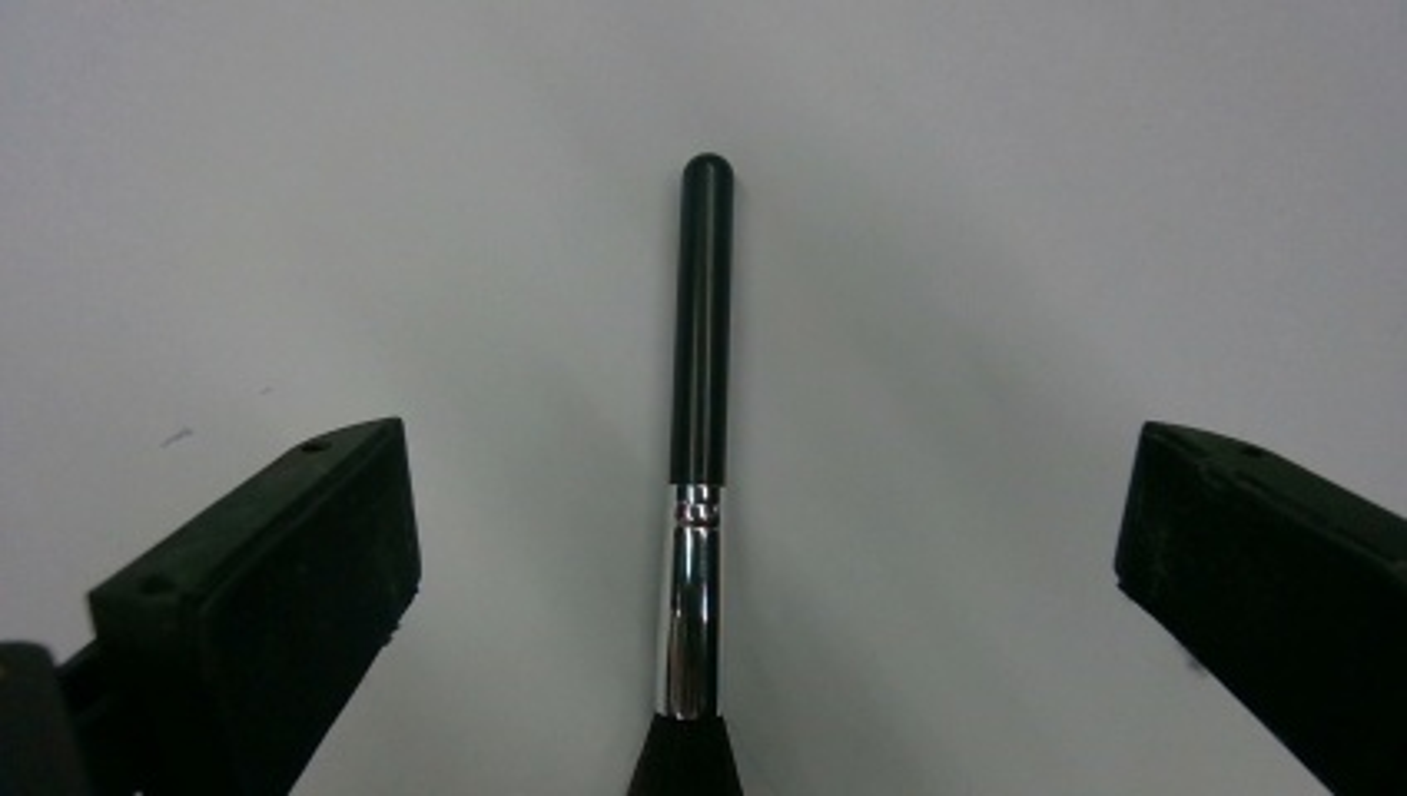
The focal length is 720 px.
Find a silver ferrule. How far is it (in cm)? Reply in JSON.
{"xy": [691, 605], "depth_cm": 14.6}
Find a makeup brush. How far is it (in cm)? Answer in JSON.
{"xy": [701, 757], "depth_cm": 13.8}
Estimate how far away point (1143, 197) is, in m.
0.183
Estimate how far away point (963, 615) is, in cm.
16.1
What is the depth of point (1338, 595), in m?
0.063
